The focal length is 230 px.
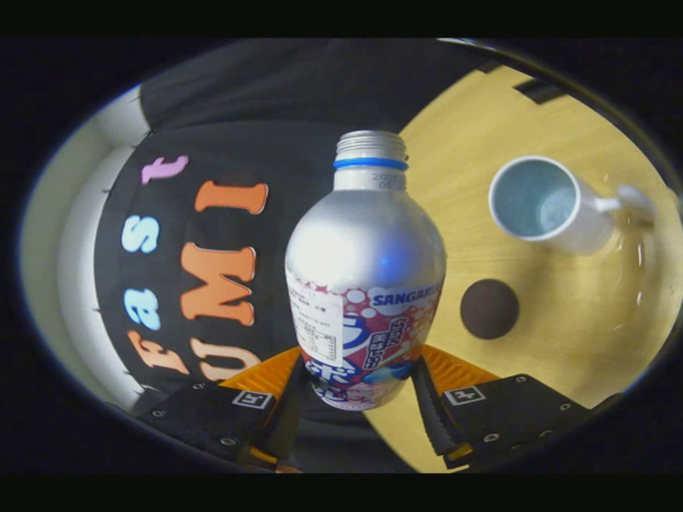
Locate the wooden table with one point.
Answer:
(564, 320)

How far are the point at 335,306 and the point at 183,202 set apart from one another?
85.9 cm

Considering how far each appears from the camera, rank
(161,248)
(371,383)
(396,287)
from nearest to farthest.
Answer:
(396,287) < (371,383) < (161,248)

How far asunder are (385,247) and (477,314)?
0.223 meters

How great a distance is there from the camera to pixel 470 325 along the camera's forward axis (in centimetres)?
23.2

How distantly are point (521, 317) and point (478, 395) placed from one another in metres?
0.157

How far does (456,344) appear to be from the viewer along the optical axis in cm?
24.8

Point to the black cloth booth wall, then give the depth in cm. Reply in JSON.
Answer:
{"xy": [230, 113], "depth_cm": 66.2}

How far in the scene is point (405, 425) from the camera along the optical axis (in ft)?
0.962

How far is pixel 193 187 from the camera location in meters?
0.680

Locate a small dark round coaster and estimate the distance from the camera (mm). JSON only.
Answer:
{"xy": [489, 308], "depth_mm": 209}

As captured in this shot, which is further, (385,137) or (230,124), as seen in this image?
(230,124)

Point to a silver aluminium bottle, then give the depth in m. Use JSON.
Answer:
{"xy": [363, 249], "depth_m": 0.071}

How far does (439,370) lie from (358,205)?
9.3 cm

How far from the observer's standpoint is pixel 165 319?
0.657 meters

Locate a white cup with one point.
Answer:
[547, 207]

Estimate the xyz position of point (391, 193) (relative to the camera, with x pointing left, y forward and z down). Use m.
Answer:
(-0.018, 0.082, -0.026)

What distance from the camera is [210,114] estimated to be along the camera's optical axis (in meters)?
0.642

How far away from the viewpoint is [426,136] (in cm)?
32.2

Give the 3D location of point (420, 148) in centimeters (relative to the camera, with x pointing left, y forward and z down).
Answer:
(-13.3, 34.2, -21.3)

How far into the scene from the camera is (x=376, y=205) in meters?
0.077

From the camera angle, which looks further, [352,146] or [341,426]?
[341,426]
